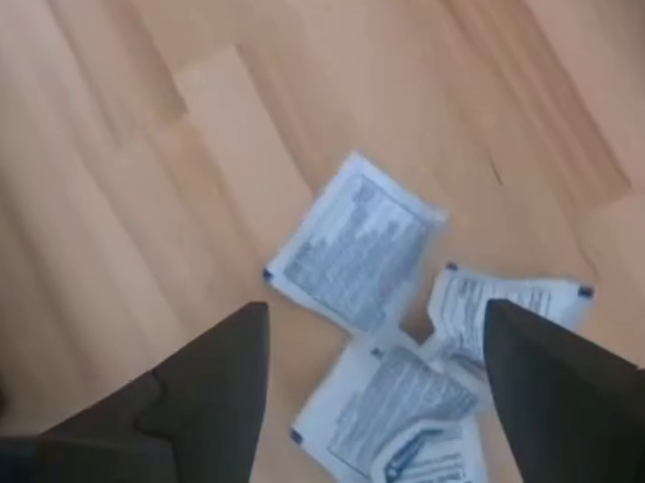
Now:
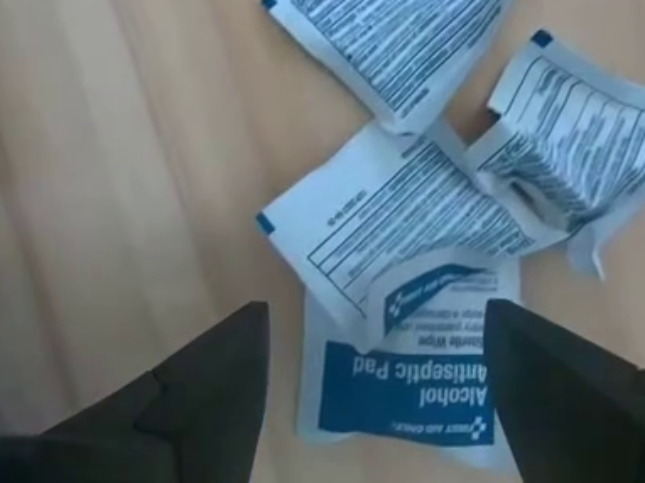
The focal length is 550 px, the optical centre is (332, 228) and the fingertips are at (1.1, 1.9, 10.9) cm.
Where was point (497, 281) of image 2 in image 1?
[462, 431]
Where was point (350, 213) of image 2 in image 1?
[350, 411]
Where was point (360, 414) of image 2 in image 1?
out of view
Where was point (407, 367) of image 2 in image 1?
out of view
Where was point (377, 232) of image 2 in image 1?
[370, 420]
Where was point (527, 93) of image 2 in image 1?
[452, 299]
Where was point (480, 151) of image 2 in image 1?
[430, 345]
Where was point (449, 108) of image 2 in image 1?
[402, 322]
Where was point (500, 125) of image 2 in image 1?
[440, 325]
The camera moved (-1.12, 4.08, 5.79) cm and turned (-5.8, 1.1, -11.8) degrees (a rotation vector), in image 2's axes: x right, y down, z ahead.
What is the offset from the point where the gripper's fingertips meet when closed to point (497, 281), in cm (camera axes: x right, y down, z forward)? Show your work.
In image 1: (462, 431)
Lens distortion: small
Without the rotation = (462, 431) rotated by (5.8, -1.1, 11.8) degrees = (410, 390)
Parallax in y = 390 - 281 = 109 px
Pixels from centre = 390 - 228 = 162 px
Depth = (focal length * move down - pixels from centre * move ahead) / parallax = (550 * 4.08 - 162 * 5.79) / 109 = (2244 - 937.98) / 109 = 1306.02 / 109 = 12.0 cm
Right of the camera = (x - centre x) * depth / focal length = (497 - 332) * 12.0 / 550 = 3.6 cm
Down from the camera = (y - centre y) * depth / focal length = (281 - 228) * 12.0 / 550 = 1.2 cm
From the fingertips = (right, down, depth) - fingertips = (3.6, 1.2, 12.0) - (1.1, 1.9, 10.9) = (2.5, -0.7, 1.1) cm
Between the fingers? maybe
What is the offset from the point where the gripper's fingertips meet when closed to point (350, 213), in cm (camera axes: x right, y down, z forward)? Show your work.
In image 1: (350, 411)
Lens distortion: small
Without the rotation = (350, 411) rotated by (5.8, -1.1, 11.8) degrees = (308, 350)
Parallax in y = 350 - 213 = 137 px
Pixels from centre = 350 - 228 = 122 px
Depth = (focal length * move down - pixels from centre * move ahead) / parallax = (550 * 4.08 - 122 * 5.79) / 137 = (2244 - 706.38) / 137 = 1537.62 / 137 = 11.2 cm
Right of the camera = (x - centre x) * depth / focal length = (350 - 332) * 11.2 / 550 = 0.4 cm
Down from the camera = (y - centre y) * depth / focal length = (213 - 228) * 11.2 / 550 = -0.3 cm
From the fingertips = (right, down, depth) - fingertips = (0.4, -0.3, 11.2) - (1.1, 1.9, 10.9) = (-0.7, -2.2, 0.3) cm
Between the fingers? no
